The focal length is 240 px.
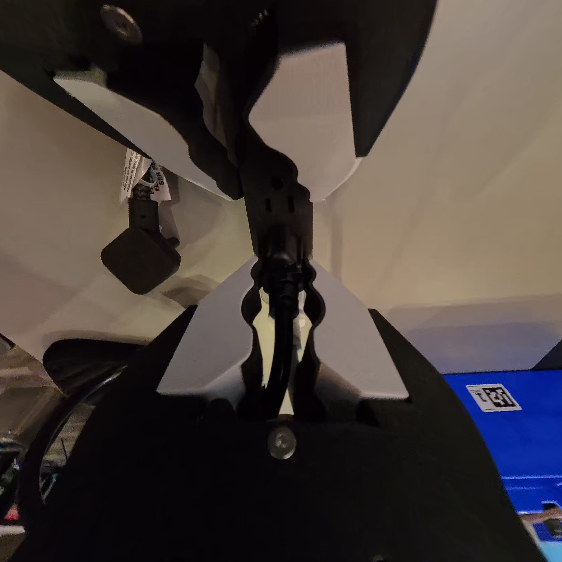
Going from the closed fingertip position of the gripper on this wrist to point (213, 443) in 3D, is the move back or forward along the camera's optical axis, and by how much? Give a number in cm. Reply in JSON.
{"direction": "back", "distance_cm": 10.3}

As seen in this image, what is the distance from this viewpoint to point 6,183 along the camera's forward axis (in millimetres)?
146

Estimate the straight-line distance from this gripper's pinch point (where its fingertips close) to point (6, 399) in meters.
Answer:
3.042

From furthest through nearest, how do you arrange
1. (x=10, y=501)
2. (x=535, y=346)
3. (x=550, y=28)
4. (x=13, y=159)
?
(x=10, y=501) → (x=535, y=346) → (x=13, y=159) → (x=550, y=28)

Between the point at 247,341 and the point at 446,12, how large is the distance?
0.162 metres

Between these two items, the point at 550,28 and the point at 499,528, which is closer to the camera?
the point at 499,528

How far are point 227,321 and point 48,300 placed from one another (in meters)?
0.225

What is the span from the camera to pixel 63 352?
0.774 ft

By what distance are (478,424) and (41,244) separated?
421 mm

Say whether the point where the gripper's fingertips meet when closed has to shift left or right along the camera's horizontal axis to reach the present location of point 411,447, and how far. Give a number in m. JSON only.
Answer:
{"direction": "right", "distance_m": 0.027}

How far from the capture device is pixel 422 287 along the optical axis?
0.203 metres

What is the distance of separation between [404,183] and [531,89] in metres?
0.067

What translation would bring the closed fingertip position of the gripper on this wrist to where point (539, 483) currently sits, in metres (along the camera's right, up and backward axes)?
(0.373, -0.307, -0.188)

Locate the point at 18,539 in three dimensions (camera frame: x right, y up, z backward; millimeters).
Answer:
(-419, -412, -376)

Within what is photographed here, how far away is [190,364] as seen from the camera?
70 millimetres

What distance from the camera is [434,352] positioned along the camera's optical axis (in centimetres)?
26.3

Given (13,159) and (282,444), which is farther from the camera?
(13,159)

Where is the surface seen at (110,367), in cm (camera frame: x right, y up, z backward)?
(-17.6, -8.9, -24.3)

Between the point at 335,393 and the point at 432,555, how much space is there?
3.3cm

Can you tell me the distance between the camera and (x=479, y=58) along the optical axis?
0.112m

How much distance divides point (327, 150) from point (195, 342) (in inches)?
2.96

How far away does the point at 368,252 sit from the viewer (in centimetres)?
18.0

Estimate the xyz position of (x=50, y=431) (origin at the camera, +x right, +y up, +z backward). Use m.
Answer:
(-0.108, -0.070, -0.110)

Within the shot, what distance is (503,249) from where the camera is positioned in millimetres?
179

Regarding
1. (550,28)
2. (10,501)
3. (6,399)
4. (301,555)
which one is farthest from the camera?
(6,399)

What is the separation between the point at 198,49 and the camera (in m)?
0.077

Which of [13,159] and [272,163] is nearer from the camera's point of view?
[272,163]
